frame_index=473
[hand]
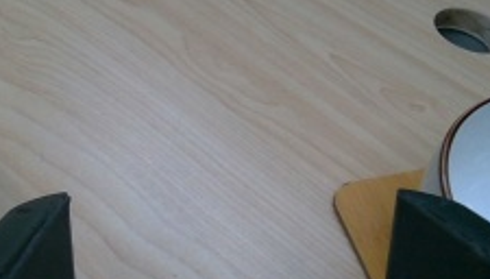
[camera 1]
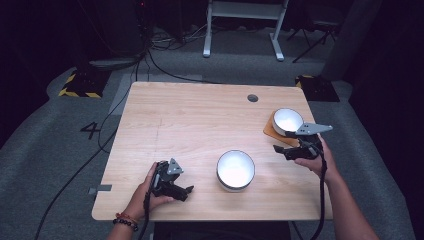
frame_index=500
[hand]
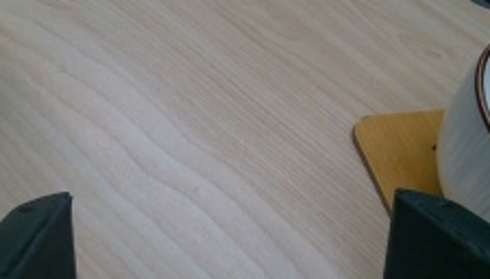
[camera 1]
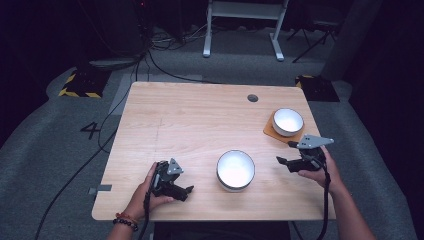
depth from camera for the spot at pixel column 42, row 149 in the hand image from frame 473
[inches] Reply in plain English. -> Relative to the camera, the spot at pixel column 42, row 149 in the hand image from frame 473 sits at a depth of 9.1 inches.
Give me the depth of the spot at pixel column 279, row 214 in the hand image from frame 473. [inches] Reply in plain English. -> Relative to the camera, the spot at pixel column 279, row 214 in the hand image from frame 473 sits at a depth of 9.0 inches.
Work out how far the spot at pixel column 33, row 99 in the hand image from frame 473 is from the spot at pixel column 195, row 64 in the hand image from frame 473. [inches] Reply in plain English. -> Straight-line distance, the spot at pixel column 33, row 99 in the hand image from frame 473 to the spot at pixel column 195, row 64 in the hand image from frame 473: 3.7 inches.
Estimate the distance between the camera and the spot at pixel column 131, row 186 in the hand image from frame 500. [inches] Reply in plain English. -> The spot at pixel column 131, row 186 in the hand image from frame 500 is at a depth of 7.7 inches.
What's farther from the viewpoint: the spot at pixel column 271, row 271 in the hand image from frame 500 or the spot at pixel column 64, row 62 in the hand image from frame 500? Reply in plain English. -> Between the spot at pixel column 271, row 271 in the hand image from frame 500 and the spot at pixel column 64, row 62 in the hand image from frame 500, the object deeper in the scene is the spot at pixel column 64, row 62 in the hand image from frame 500.
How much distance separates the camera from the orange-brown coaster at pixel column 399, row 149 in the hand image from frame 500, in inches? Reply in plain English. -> From the lens, the orange-brown coaster at pixel column 399, row 149 in the hand image from frame 500 is about 9.4 inches away.
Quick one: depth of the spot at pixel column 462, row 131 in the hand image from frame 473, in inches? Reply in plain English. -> From the lens, the spot at pixel column 462, row 131 in the hand image from frame 473 is about 7.3 inches away.
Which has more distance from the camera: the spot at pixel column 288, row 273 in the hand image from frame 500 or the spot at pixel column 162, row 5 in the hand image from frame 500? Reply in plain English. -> Between the spot at pixel column 162, row 5 in the hand image from frame 500 and the spot at pixel column 288, row 273 in the hand image from frame 500, the one lying at greater depth is the spot at pixel column 162, row 5 in the hand image from frame 500.
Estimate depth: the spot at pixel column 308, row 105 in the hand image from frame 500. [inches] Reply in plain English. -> The spot at pixel column 308, row 105 in the hand image from frame 500 is at a depth of 9.8 inches.
